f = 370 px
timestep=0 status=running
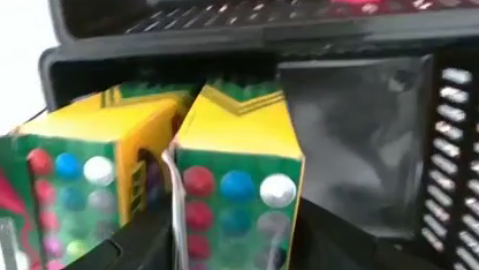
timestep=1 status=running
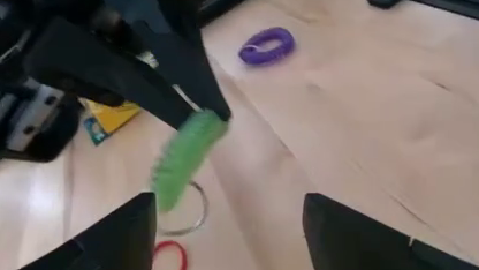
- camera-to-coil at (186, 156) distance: 123 mm
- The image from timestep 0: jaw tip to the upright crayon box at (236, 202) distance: 29 mm
